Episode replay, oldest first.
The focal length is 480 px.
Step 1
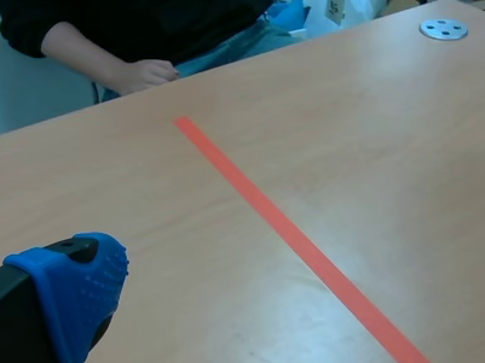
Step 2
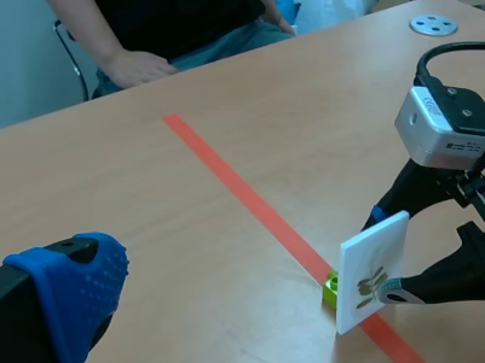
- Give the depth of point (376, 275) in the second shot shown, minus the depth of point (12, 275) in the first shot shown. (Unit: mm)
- 256mm
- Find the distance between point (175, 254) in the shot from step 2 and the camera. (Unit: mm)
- approx. 438mm
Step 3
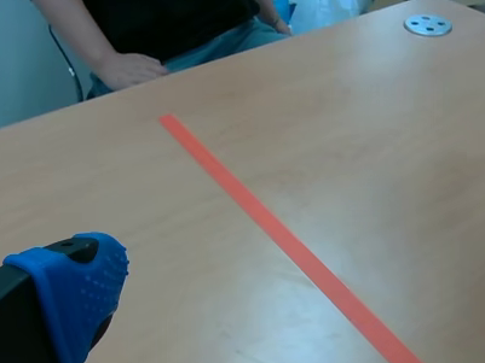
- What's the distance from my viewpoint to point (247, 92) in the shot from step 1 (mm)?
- approx. 669mm
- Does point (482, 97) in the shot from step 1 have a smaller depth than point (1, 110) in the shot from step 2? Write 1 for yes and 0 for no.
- 1
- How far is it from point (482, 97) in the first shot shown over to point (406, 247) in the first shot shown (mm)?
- approx. 310mm
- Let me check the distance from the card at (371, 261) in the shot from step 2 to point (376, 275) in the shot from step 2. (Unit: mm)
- approx. 18mm
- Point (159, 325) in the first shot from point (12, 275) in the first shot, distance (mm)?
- approx. 318mm
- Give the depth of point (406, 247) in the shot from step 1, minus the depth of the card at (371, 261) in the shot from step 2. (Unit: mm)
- 97mm
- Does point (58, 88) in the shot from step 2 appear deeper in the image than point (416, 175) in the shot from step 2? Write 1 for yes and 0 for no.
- 1
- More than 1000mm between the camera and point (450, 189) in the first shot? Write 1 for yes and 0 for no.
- 0
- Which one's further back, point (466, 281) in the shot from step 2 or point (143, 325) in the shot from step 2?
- point (143, 325) in the shot from step 2
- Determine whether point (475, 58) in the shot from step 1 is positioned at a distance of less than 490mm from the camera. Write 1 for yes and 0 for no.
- 0
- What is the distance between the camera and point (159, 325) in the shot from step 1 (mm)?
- approx. 382mm
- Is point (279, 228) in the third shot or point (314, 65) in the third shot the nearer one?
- point (279, 228) in the third shot
